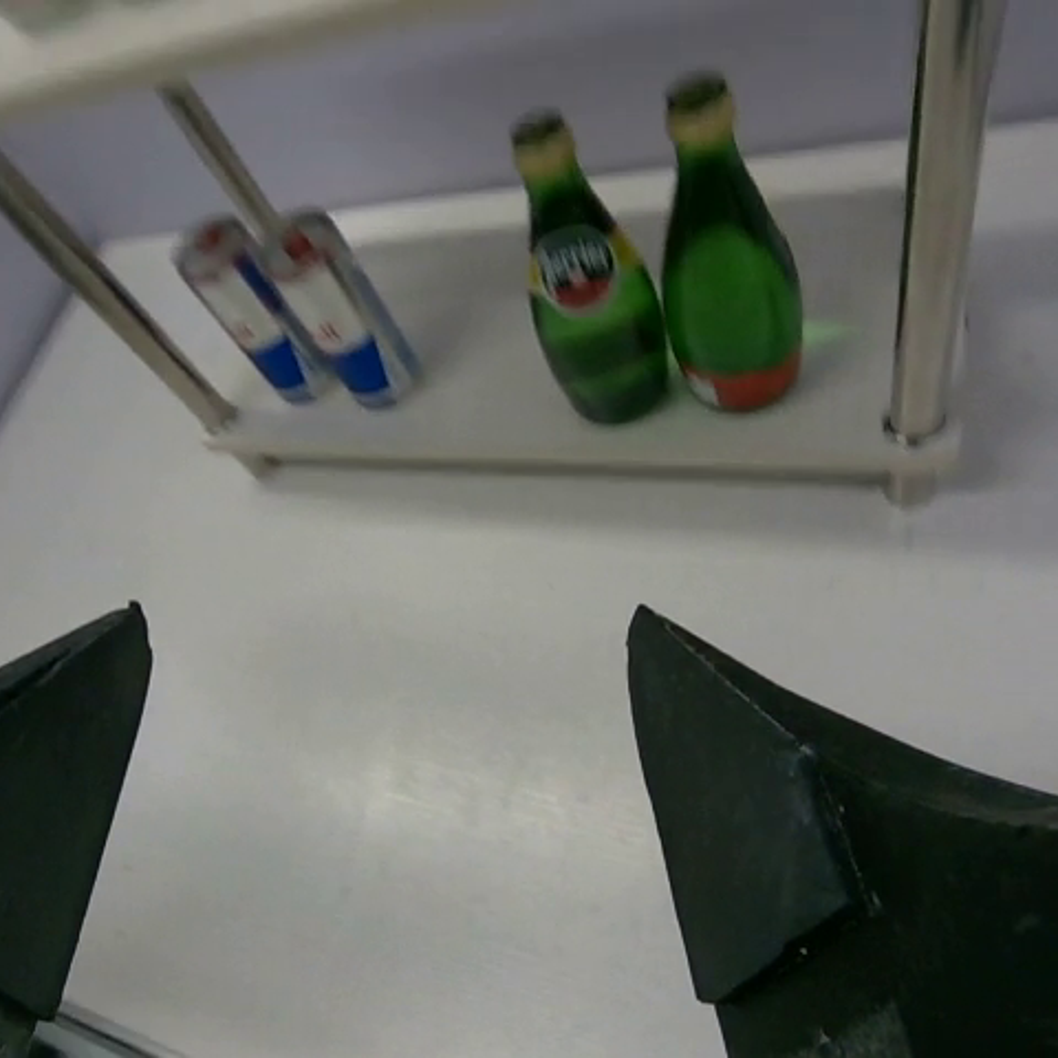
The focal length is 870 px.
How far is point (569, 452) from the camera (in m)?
0.52
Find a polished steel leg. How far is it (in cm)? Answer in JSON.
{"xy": [962, 31], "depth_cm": 27.0}
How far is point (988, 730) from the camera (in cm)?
41.6
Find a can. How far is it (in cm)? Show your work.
Location: (217, 254)
Edges: (195, 228), (321, 390)
Apparent size = sqrt((321 - 195)**2 + (390 - 228)**2) = 205 px
Physical size ~ 13.6 cm
Distance = focal length * physical size / apparent size = 870 * 13.6 / 205 = 57.7 cm
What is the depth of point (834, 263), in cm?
50.9
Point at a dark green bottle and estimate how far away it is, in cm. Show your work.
Location: (732, 292)
Edges: (666, 249), (782, 234)
Apparent size = sqrt((782 - 666)**2 + (249 - 234)**2) = 117 px
Physical size ~ 5.3 cm
Distance = focal length * physical size / apparent size = 870 * 5.3 / 117 = 39.4 cm
